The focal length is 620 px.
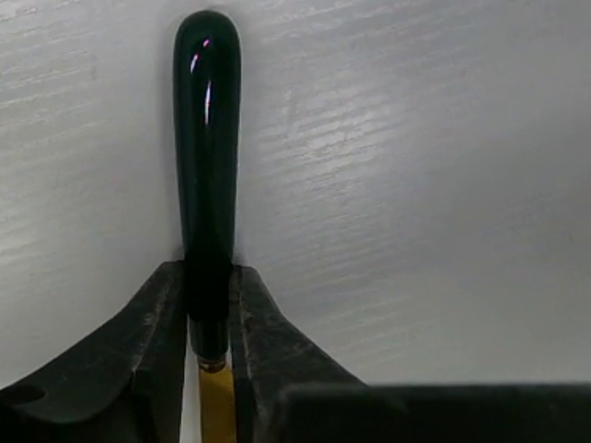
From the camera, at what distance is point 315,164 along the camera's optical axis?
0.476 feet

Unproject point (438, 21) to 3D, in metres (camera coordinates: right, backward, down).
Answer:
(0.031, -0.137, -0.044)

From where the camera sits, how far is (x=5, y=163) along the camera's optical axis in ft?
0.428

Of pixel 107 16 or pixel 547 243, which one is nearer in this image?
pixel 107 16

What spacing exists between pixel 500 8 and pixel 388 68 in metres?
0.027

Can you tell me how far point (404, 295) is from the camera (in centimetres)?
16.5

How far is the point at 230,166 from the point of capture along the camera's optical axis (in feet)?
0.441

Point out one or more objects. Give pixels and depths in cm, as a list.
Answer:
- black handle (208, 137): 12.8 cm

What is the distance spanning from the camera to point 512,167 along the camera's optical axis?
0.156 m

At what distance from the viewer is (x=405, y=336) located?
170mm

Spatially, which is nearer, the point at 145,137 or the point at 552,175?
the point at 145,137

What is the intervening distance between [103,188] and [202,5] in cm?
4.6

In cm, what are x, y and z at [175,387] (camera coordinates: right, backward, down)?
(-2.2, -11.4, 3.1)

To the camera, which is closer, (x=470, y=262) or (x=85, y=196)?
(x=85, y=196)

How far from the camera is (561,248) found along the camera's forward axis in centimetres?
16.8

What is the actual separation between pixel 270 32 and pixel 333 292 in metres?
0.067

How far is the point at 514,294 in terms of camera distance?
171 millimetres

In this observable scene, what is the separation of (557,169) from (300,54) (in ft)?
0.235
